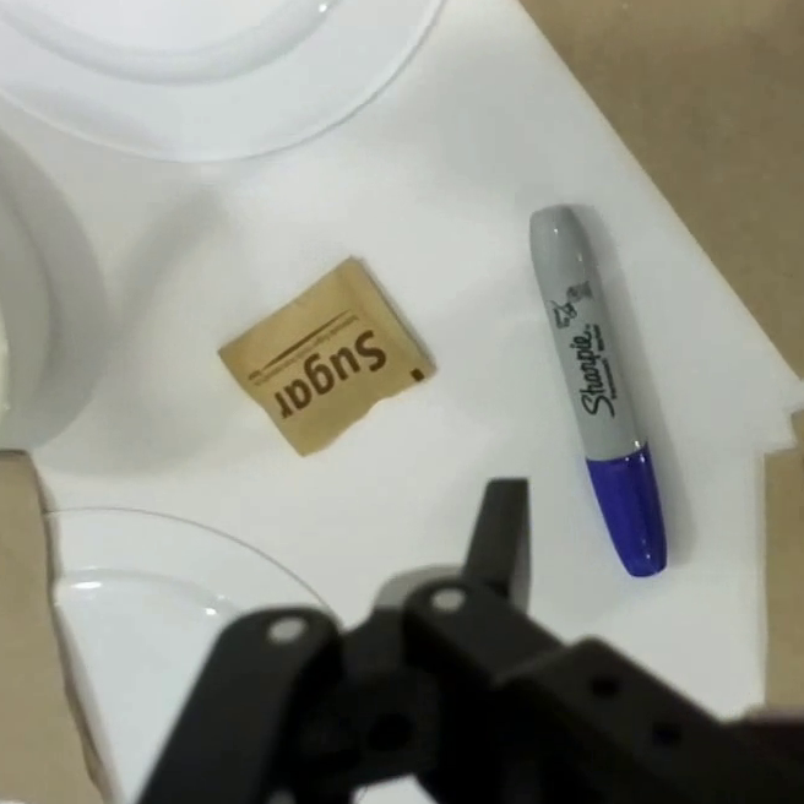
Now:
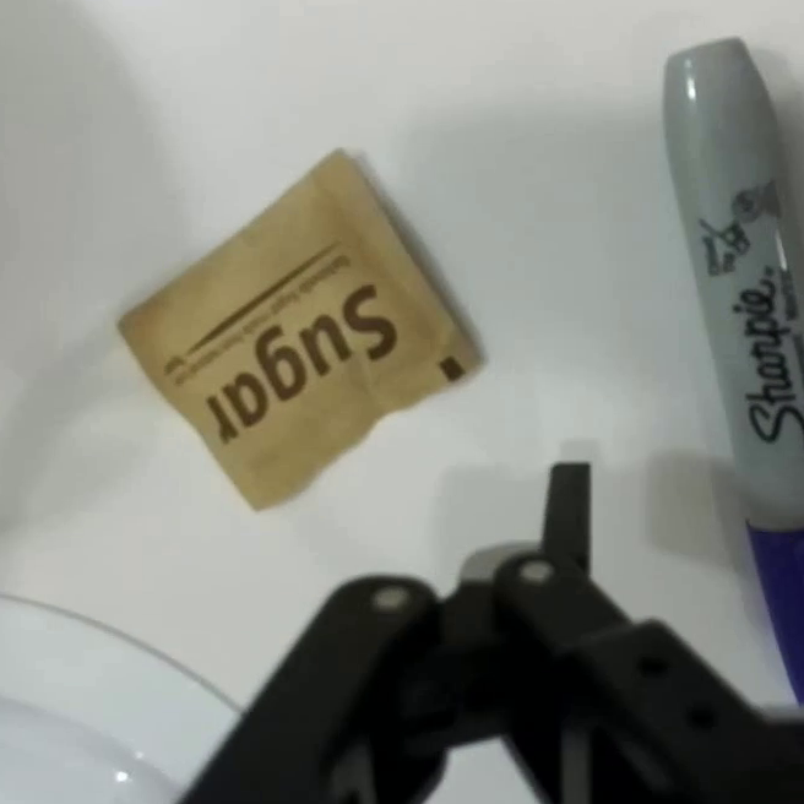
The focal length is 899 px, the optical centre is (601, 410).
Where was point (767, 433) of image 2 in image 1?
[591, 409]
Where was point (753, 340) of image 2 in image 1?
[581, 361]
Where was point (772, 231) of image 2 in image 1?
[588, 306]
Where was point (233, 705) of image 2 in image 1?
[288, 571]
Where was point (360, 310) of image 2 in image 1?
[365, 344]
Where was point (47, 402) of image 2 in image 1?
[173, 396]
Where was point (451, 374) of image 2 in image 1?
[417, 377]
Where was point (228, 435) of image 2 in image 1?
[286, 414]
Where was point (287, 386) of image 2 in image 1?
[322, 386]
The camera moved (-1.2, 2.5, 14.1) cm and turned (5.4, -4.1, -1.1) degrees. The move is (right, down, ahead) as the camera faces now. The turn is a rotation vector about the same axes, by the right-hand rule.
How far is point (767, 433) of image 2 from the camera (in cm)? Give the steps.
In image 1: (591, 409)
Lens distortion: small
With the camera's turn undone = (591, 409) rotated by (-5.4, 4.1, 1.1) degrees = (655, 495)
Disparity in x = 655 - 767 = -112 px
Pixels from centre = 655 - 601 = 54 px
Depth = (focal length * move right - pixels from centre * move ahead) / disparity = (899 * (-1.2) - 54 * 14.1) / (-112) = (-1078.8 - 761.4) / (-112) = -1840.2 / (-112) = 16.4 cm
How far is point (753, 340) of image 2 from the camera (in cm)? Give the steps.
In image 1: (581, 361)
Lens distortion: small
With the camera's turn undone = (581, 361) rotated by (-5.4, 4.1, 1.1) degrees = (646, 446)
Disparity in x = 646 - 753 = -107 px
Pixels from centre = 646 - 601 = 45 px
Depth = (focal length * move right - pixels from centre * move ahead) / disparity = (899 * (-1.2) - 45 * 14.1) / (-107) = (-1078.8 - 634.5) / (-107) = -1713.3 / (-107) = 16.0 cm
